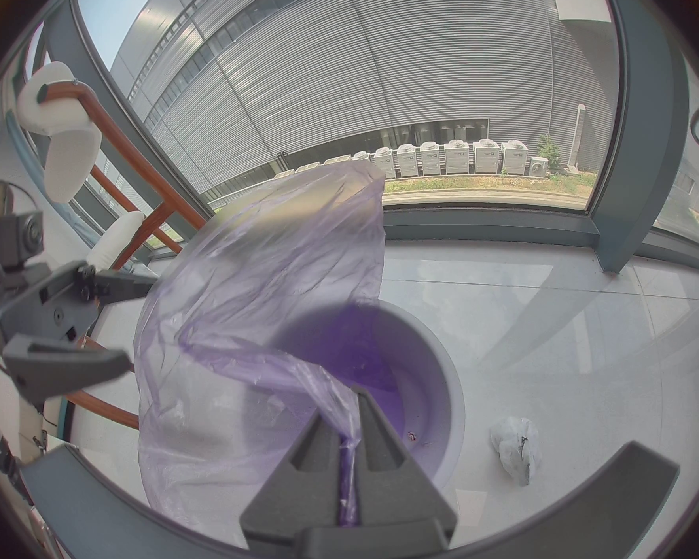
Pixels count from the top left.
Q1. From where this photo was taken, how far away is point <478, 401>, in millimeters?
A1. 297 mm

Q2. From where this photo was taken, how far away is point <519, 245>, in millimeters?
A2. 434 mm

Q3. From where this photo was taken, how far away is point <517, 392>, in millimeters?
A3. 276 mm

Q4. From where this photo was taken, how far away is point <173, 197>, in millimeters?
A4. 286 mm

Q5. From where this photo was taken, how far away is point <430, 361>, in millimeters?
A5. 171 mm

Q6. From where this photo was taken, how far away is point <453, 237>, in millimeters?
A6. 494 mm

